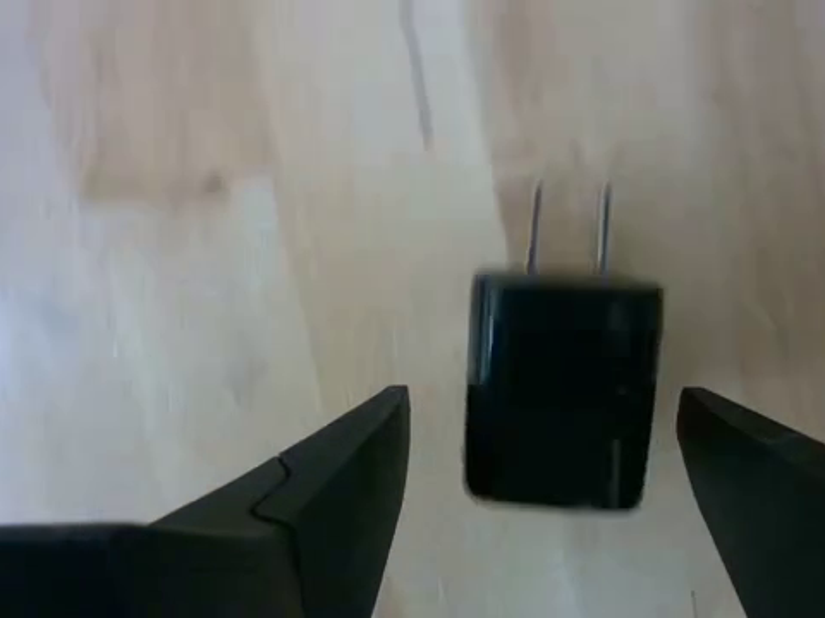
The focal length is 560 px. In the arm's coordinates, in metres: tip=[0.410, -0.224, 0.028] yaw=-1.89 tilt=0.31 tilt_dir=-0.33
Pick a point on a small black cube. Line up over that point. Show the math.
Small black cube: at (562, 409)
Going straight down, the gripper lands at: (548, 402)
Error right in the picture ≈ 0.002 m
Error up in the picture ≈ 0.001 m
Picture right, in the arm's axes = (cos(yaw), sin(yaw)) = (cos(-1.89), sin(-1.89)) = (-0.314, -0.949)
Picture up, in the arm's axes = (-sin(yaw), cos(yaw)) = (0.949, -0.314)
Move = error right * picture right + error up * picture up = 0.002 * (-0.314, -0.949) + 0.001 * (0.949, -0.314) = (0.000, -0.002) m
Target = tip + move = (0.410, -0.224) + (0.000, -0.002) = (0.410, -0.226) m
Distance to move = sqrt(0.000^2 + (-0.002)^2) = 0.002 m
Lined up to begin with (within 0.02 m)? 0.002 < 0.02, so yes
